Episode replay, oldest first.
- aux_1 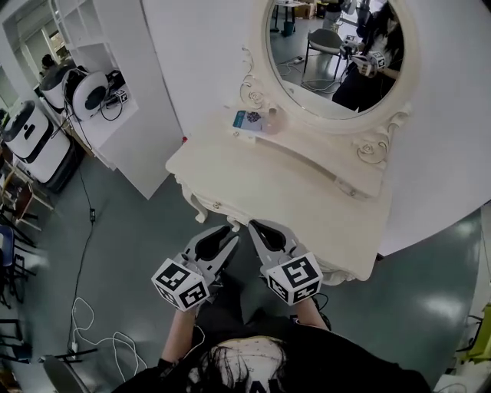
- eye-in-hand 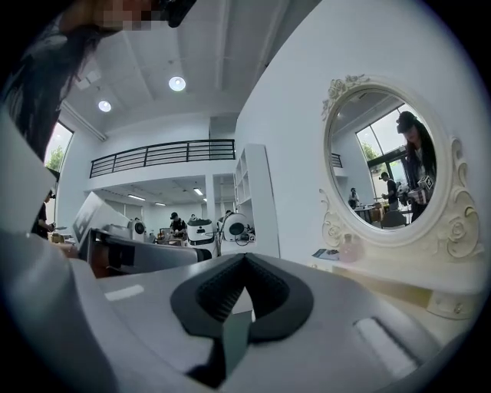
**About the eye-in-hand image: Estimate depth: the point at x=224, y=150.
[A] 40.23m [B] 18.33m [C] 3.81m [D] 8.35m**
[C] 3.81m

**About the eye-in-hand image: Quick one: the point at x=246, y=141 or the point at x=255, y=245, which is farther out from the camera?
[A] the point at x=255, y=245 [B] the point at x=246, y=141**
[B] the point at x=246, y=141

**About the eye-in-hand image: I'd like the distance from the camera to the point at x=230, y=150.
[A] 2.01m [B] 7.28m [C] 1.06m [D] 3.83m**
[D] 3.83m

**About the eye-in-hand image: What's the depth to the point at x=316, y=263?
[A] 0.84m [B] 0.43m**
[B] 0.43m

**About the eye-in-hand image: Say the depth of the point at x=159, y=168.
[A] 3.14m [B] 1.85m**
[A] 3.14m

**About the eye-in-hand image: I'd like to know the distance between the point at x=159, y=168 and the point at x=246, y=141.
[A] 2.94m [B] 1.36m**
[A] 2.94m

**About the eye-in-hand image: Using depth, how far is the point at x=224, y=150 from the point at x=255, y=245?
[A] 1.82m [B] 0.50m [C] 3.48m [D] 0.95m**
[C] 3.48m

